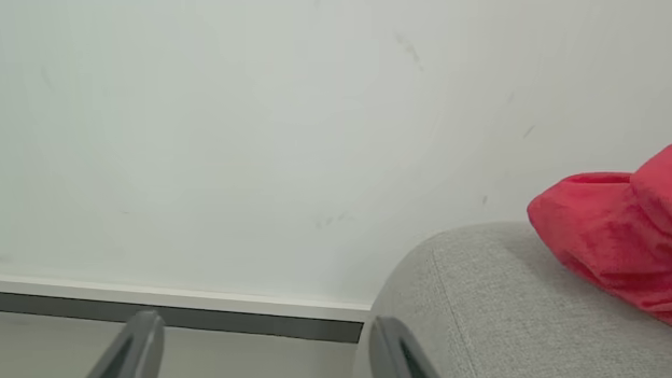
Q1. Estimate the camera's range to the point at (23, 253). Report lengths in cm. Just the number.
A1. 72.9

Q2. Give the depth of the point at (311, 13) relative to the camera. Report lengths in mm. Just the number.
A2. 628

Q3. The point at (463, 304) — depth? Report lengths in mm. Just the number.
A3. 368

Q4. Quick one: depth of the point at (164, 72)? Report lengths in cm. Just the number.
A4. 64.5

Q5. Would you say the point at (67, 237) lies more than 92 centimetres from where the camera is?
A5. No

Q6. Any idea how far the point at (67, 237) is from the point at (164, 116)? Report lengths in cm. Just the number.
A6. 24.3

